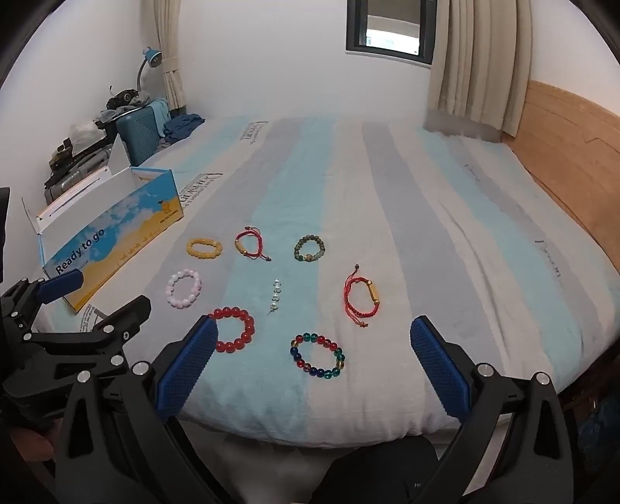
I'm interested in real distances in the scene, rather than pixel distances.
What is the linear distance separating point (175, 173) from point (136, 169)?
0.279 meters

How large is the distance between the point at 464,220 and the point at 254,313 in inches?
20.80

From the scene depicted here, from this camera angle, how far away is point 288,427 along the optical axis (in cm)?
23.0

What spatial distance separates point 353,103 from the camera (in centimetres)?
110.9

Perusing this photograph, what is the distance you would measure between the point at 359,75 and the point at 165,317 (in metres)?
1.338

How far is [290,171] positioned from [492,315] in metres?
0.644

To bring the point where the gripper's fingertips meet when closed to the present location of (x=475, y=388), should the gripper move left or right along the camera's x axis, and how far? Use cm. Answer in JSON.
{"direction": "right", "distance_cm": 5.2}

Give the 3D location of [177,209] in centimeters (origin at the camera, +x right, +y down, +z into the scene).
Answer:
(-31.4, -9.7, 46.6)

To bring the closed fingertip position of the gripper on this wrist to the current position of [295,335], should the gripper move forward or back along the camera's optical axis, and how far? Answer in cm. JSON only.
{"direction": "forward", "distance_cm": 17.0}

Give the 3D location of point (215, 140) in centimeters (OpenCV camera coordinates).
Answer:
(-48.0, -53.2, 96.9)

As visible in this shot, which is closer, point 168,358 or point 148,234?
point 168,358

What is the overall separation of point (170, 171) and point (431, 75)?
1247 mm

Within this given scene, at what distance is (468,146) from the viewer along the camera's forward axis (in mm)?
1005

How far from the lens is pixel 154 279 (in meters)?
0.346

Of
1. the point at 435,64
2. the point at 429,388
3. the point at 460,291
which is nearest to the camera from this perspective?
the point at 429,388

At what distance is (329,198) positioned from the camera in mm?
572

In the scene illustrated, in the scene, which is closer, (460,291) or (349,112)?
(460,291)

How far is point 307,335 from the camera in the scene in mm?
296

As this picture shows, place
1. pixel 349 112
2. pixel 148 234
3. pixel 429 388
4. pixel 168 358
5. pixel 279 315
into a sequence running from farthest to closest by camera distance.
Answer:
pixel 349 112
pixel 148 234
pixel 279 315
pixel 429 388
pixel 168 358

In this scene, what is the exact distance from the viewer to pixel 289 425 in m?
0.230

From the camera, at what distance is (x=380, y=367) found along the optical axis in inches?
10.46

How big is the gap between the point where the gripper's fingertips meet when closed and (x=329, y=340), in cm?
17.8

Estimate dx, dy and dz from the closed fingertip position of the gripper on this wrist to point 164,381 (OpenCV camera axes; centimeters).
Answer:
(-5.0, 0.5, -7.1)

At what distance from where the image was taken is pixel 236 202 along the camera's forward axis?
54.7 centimetres

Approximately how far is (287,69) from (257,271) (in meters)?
1.186

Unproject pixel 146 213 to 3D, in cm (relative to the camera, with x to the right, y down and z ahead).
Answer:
(-34.5, -8.0, 39.0)

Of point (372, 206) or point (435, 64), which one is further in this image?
point (435, 64)
